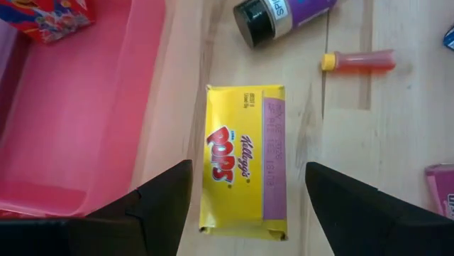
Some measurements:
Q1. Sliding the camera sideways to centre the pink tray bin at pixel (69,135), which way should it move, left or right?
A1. Left

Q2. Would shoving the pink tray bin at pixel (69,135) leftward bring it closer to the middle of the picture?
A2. No

